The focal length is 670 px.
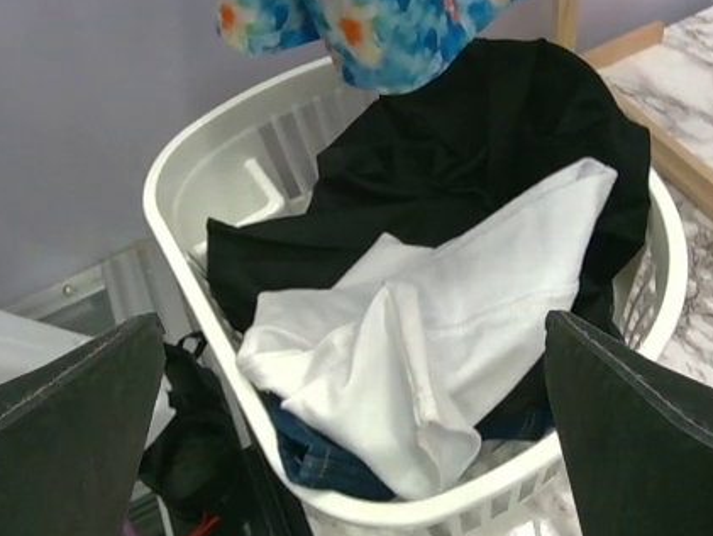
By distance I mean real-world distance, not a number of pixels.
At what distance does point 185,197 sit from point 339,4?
321 mm

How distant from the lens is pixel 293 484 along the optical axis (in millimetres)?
370

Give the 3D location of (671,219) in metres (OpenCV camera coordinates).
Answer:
(0.205, -0.031, 0.425)

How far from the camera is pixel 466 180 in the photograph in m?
0.52

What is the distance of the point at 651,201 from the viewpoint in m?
0.45

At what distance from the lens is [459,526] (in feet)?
1.49

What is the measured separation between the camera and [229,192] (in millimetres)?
618

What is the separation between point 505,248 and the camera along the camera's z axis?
449 mm

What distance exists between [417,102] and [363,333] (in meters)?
0.24

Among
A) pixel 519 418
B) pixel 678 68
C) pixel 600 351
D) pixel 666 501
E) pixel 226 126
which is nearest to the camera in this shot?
pixel 666 501

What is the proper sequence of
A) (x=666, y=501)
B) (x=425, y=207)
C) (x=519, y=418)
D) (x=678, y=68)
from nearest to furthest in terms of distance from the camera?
1. (x=666, y=501)
2. (x=519, y=418)
3. (x=425, y=207)
4. (x=678, y=68)

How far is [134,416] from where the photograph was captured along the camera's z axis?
0.13 m

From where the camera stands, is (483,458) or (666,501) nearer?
(666,501)

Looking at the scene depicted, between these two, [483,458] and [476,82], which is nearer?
[483,458]

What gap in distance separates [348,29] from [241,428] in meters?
0.39

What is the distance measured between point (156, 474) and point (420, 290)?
0.22m

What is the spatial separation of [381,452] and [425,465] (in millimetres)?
25

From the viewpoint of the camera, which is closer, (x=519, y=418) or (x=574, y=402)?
(x=574, y=402)

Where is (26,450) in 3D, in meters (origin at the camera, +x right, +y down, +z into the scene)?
(-0.046, 0.025, 0.094)

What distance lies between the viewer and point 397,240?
51.3cm

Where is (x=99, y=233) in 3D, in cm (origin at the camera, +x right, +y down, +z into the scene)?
(-26.8, -3.7, 70.0)

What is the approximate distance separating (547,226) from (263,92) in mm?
293

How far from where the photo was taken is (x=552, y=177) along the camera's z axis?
45.4cm
